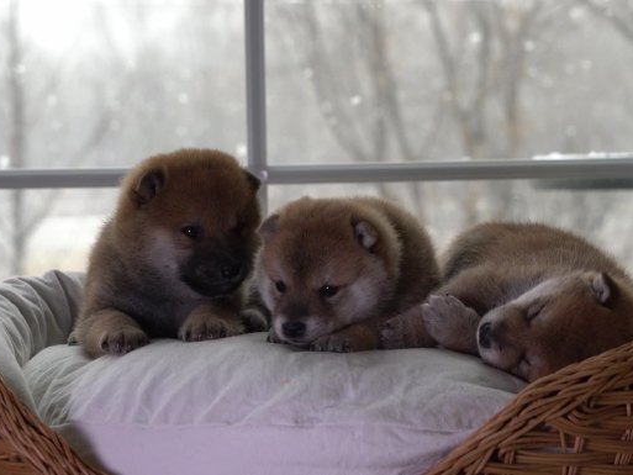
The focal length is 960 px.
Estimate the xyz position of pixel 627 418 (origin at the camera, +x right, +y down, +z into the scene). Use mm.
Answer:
(652, 381, 2014)

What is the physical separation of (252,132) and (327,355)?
2259 mm

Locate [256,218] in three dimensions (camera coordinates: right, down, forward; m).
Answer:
(-0.19, -0.06, 3.02)

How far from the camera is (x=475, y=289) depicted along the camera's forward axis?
266 centimetres

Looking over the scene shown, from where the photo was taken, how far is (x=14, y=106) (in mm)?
4697

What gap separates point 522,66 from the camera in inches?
185

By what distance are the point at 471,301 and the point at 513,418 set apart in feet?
2.22

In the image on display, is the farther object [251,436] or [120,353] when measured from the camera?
[120,353]

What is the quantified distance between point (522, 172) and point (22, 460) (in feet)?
9.75

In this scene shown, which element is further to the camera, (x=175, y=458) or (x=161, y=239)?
(x=161, y=239)

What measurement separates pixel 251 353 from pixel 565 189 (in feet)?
8.75

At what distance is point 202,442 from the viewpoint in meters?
2.13

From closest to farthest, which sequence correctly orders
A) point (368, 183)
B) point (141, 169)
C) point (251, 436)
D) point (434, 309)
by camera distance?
point (251, 436) → point (434, 309) → point (141, 169) → point (368, 183)

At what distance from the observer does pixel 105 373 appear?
7.78 feet

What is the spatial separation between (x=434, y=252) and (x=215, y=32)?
2.07m

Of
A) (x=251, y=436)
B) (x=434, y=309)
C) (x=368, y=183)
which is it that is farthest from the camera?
(x=368, y=183)

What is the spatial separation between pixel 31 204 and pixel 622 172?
9.32 ft

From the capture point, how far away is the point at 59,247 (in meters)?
4.79

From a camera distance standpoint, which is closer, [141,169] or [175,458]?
[175,458]

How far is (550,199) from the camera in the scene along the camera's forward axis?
15.1 ft

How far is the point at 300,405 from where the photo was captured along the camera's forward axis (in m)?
2.12

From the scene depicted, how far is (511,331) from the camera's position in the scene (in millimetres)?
2294

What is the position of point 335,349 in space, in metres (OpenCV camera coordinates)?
(0.05, 0.29, 2.48)
